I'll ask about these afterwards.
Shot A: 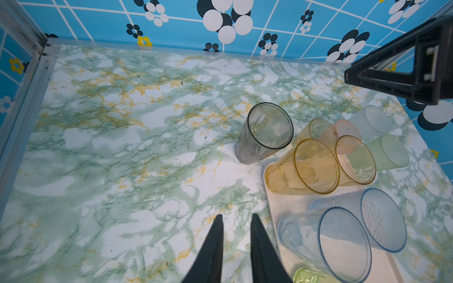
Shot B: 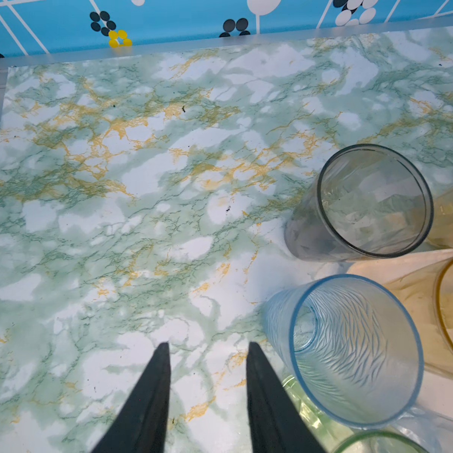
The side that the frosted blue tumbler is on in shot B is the right.
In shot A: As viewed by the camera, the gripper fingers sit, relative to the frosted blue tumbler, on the left.
